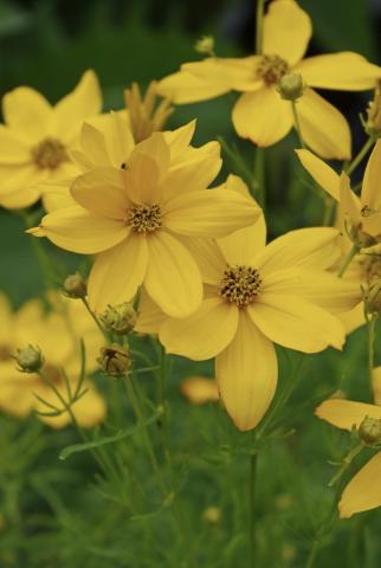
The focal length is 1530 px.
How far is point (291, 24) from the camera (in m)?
0.399
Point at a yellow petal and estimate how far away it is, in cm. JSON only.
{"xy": [247, 375], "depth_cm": 31.8}
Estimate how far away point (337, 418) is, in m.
0.327
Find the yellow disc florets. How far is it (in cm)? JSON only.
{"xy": [240, 285], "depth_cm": 33.0}
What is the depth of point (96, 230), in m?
0.323
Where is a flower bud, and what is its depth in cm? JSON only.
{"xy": [120, 318], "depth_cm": 31.1}
